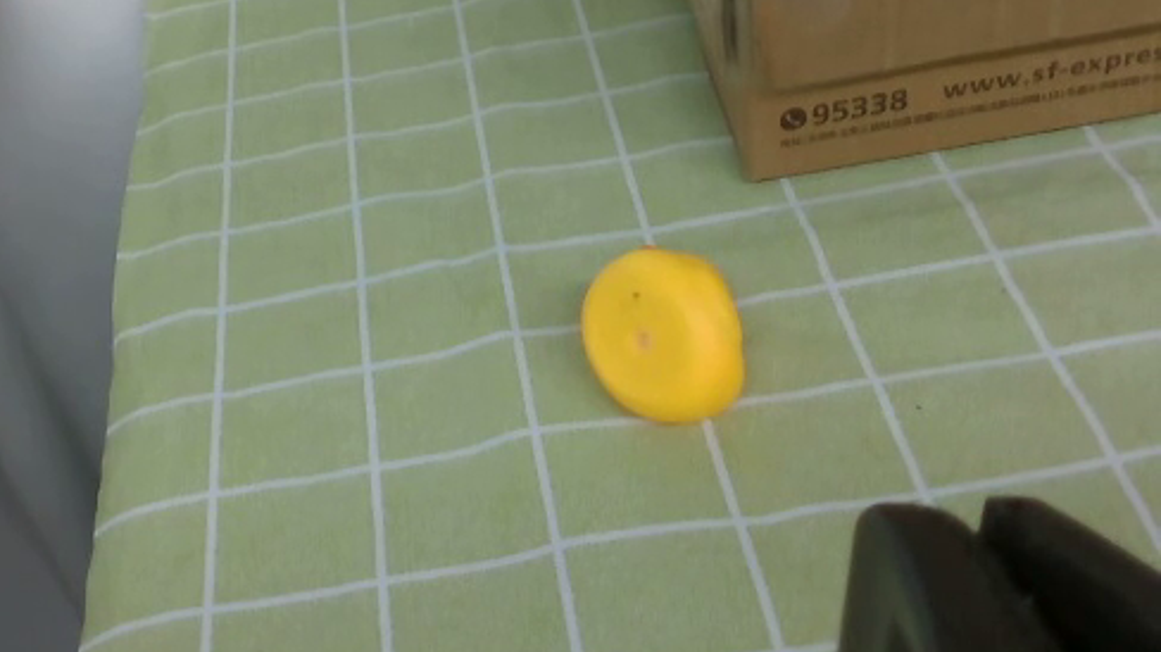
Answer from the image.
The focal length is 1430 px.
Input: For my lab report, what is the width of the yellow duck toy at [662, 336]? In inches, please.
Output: 1.9 in.
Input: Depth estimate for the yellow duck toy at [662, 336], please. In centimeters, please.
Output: 41.0 cm.
